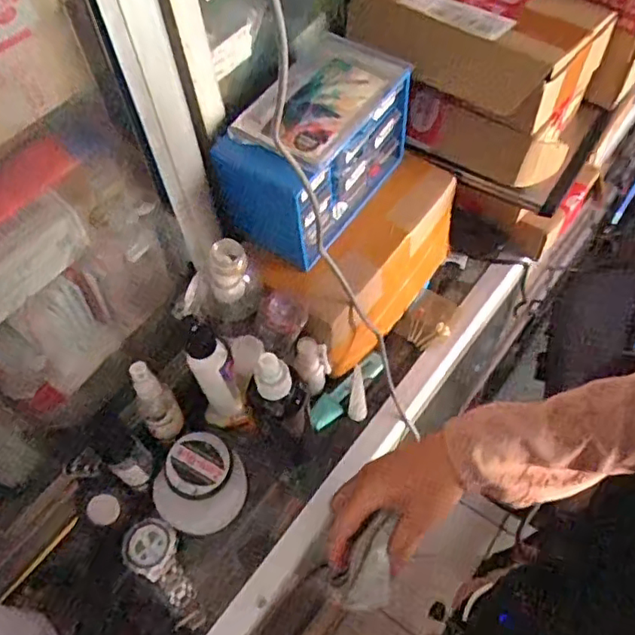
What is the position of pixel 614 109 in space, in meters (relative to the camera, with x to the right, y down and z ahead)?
(0.310, -0.217, 0.620)

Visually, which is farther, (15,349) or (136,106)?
(15,349)

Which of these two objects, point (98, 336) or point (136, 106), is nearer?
point (136, 106)

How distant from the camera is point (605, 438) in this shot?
434 millimetres

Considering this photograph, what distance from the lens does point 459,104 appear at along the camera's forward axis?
53.1 centimetres

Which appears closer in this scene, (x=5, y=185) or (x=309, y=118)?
(x=5, y=185)

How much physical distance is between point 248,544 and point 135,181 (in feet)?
1.497

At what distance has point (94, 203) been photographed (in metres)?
0.419

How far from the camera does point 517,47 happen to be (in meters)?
0.487

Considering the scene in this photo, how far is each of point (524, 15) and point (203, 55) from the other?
11.41 inches

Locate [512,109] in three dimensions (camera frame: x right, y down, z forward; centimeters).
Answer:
(16.6, -17.7, 50.7)

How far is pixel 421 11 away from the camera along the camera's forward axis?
51.8cm

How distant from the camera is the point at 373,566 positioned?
462mm

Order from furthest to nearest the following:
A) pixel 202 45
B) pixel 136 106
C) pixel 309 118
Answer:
pixel 309 118
pixel 202 45
pixel 136 106

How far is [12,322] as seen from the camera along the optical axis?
434 mm

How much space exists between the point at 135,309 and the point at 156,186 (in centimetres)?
13.3

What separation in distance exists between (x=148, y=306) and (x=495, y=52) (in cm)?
36.6

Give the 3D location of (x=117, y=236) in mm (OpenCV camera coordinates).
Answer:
(-149, -61, 445)

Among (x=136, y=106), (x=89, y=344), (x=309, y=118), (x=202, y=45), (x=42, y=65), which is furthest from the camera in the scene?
(x=89, y=344)

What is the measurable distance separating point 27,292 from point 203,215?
14.6 centimetres

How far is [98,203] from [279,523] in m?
0.442

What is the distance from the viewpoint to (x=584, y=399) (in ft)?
1.462

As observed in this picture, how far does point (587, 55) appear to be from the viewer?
0.511m
